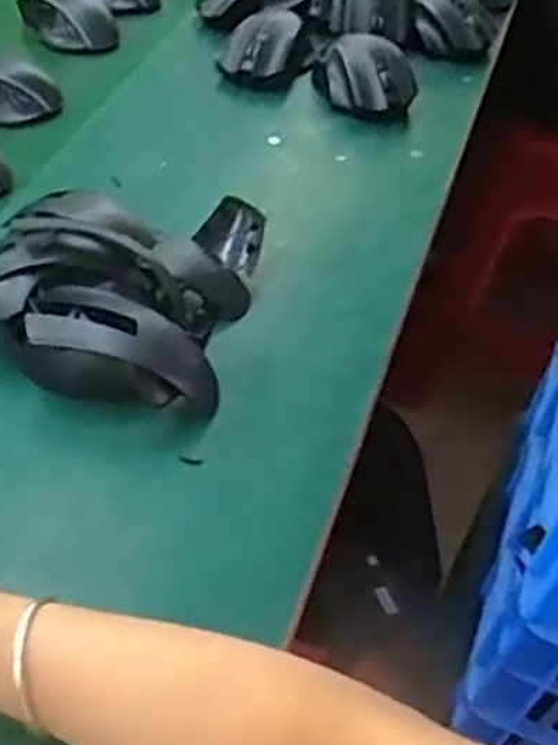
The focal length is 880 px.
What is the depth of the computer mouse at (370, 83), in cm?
78.5
